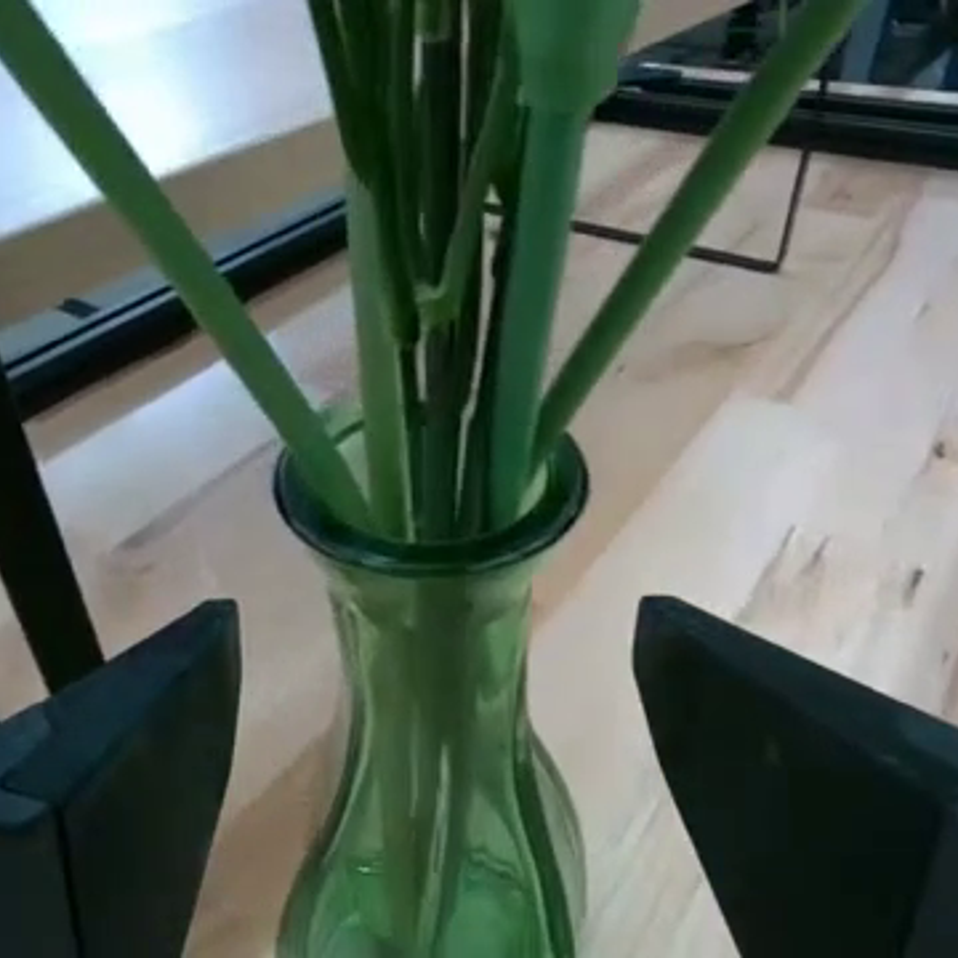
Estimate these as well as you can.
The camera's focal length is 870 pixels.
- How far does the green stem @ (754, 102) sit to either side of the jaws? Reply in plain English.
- The TCP must translate sideways to align with the green stem @ (754, 102), by 22 mm right.
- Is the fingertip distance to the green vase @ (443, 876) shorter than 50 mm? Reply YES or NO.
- YES.
